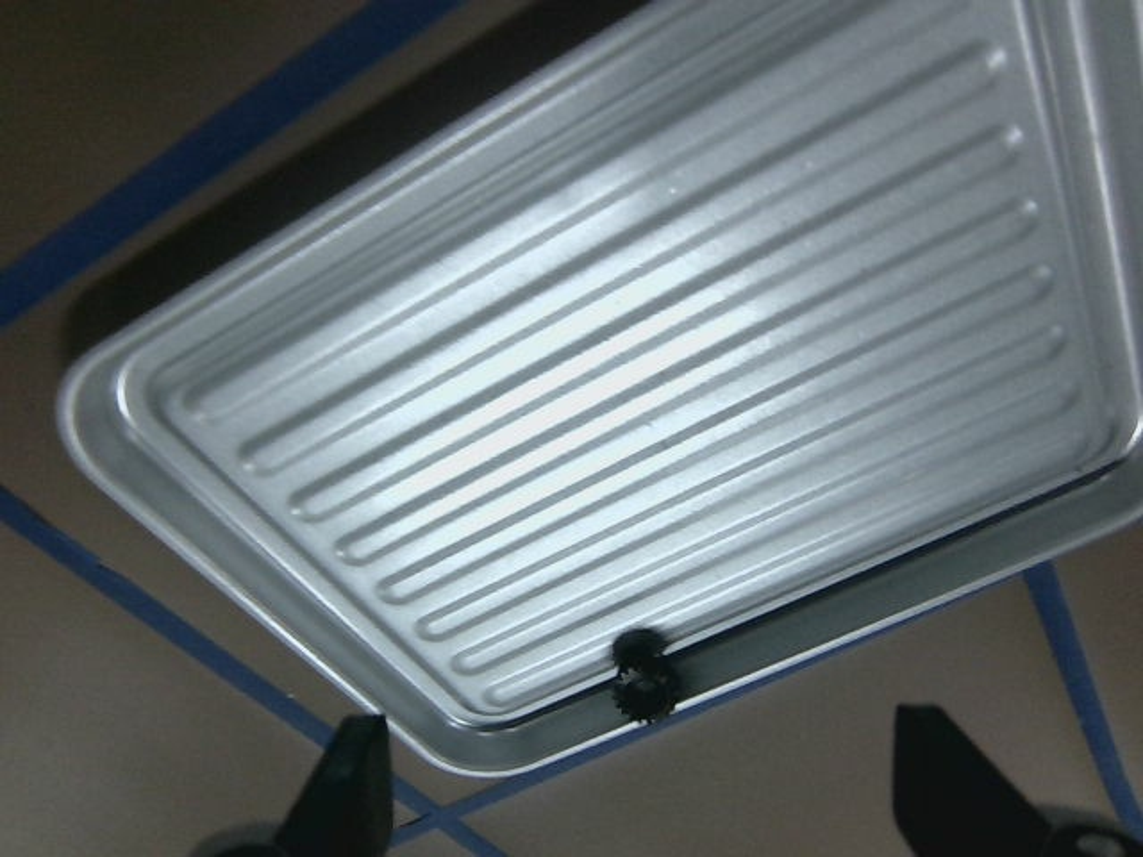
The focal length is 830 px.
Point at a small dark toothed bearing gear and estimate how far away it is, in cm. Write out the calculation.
Position in the image: (645, 688)
Opposite edges: (646, 629), (646, 722)
Size in pixels = 722 − 629 = 93 px
Real size ≈ 2.9 cm
Distance from the camera = focal length × real size / size in pixels = 830 × 2.9 / 93 = 25.9 cm
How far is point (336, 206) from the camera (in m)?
0.185
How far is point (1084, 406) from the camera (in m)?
0.238
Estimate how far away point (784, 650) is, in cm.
27.1
